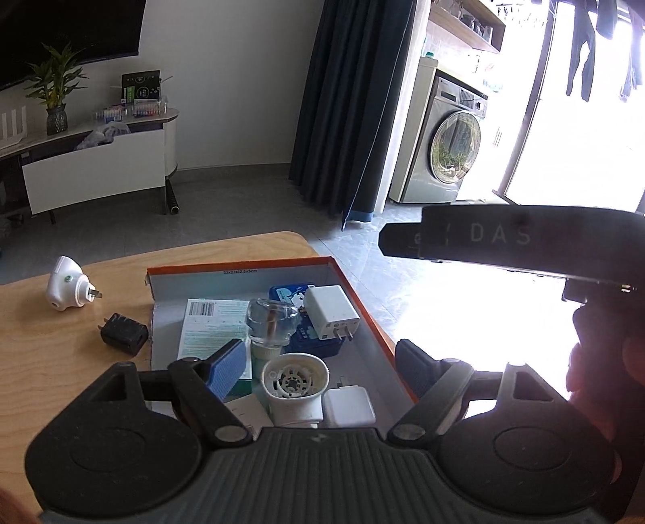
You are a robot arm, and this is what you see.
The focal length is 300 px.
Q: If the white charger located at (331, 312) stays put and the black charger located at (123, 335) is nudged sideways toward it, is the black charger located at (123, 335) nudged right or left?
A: Right
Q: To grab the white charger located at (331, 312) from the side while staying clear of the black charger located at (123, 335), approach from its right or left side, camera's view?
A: Right
